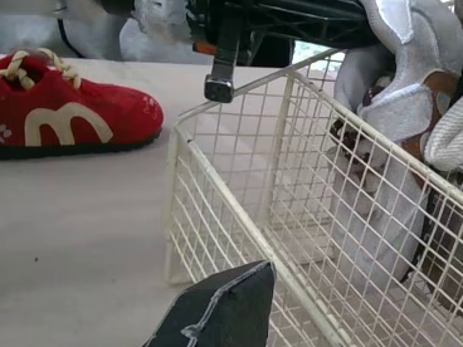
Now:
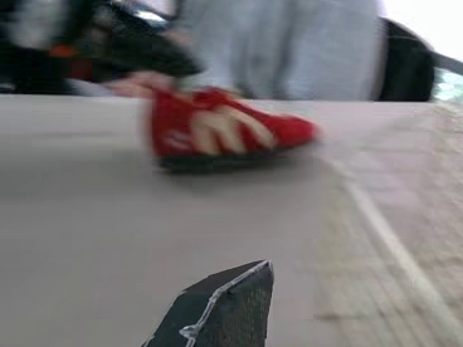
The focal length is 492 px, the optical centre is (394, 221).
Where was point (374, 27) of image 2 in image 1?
out of view
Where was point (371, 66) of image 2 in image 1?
hidden
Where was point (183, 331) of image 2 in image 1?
on the gripper
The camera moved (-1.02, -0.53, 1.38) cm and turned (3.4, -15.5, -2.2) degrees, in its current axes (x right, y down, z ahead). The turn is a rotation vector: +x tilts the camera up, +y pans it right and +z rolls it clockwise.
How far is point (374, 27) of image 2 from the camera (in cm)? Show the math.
In image 1: out of view, so can't triangulate
Depth by eye ≈ 80.3 cm
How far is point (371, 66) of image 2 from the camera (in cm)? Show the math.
In image 1: hidden, so can't triangulate
Depth by eye ≈ 81.4 cm
